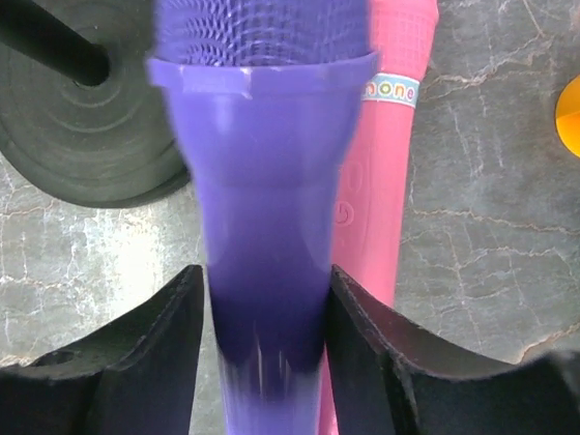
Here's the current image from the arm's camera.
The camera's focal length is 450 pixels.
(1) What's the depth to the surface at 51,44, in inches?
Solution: Approximately 5.5 in.
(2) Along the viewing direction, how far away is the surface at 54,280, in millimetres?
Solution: Approximately 203 mm.
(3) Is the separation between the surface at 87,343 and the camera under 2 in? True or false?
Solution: False.
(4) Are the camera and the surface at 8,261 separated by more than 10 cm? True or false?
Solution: True.
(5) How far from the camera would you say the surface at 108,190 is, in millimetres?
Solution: Approximately 185 mm.
